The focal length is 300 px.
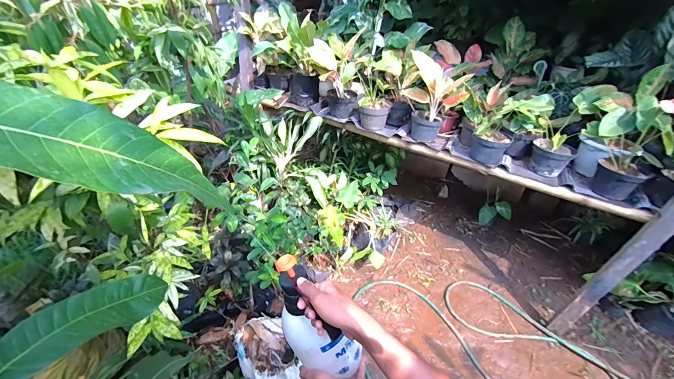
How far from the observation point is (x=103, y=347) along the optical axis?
133.6 cm

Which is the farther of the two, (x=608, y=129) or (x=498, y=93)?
(x=498, y=93)

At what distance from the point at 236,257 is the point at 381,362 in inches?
41.55

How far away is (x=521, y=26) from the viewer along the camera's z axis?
6.286 ft

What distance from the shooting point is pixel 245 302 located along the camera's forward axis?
1.482 m

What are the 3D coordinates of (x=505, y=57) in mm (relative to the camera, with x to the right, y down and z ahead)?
(1149, -906, 2028)

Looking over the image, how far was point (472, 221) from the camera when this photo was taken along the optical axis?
2460 mm

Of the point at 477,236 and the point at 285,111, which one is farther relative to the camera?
the point at 477,236

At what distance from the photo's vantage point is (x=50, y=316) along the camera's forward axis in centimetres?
30.8

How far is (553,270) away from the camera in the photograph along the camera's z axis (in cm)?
212.1

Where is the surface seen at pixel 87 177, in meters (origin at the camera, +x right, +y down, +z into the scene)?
(-0.131, -0.006, 0.155)

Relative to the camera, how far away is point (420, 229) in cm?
231.1

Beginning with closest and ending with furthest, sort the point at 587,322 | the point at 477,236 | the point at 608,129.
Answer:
the point at 608,129, the point at 587,322, the point at 477,236

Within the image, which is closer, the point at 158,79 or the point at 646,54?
the point at 158,79

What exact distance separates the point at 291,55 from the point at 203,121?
2.195ft

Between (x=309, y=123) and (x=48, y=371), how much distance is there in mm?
1626

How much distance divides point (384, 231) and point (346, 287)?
0.433m

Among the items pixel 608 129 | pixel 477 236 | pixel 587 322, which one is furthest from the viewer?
pixel 477 236

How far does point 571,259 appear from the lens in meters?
2.220

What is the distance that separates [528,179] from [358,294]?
1122mm

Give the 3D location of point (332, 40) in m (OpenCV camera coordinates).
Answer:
(-0.029, -0.905, 1.799)

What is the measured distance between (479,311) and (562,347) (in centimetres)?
43.3

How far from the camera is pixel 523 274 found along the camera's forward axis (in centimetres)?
204.2
